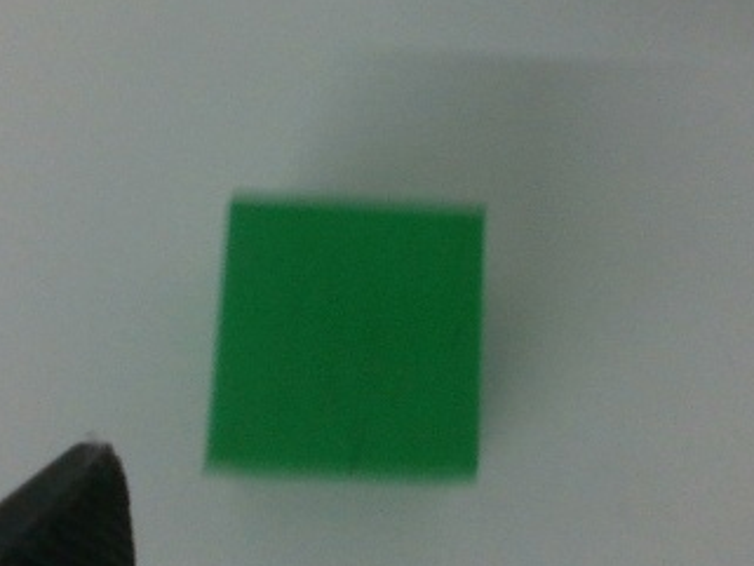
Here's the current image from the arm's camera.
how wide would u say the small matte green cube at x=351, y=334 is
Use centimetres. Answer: about 5 cm
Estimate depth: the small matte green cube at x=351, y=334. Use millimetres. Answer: about 203 mm
